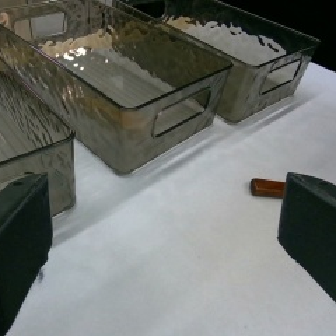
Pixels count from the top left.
Query: What is the depth value of the fork near (266, 188), in cm? Digits only.
Result: 29.3
Query: What is the depth value of pixel (36, 62), in cm? Digits only.
Result: 29.9
Query: What is the depth value of pixel (27, 93), in cm? Digits only.
Result: 24.7
Query: What is the depth value of pixel (223, 116), in cm? Digits only.
Result: 38.1
Query: What is the depth value of pixel (166, 59), in cm? Digits only.
Result: 38.7
Query: What is the depth value of pixel (315, 141), in cm? Digits only.
Result: 37.8
Query: Which of pixel (205, 233) and pixel (240, 195) is the camera farther from?
Result: pixel (240, 195)
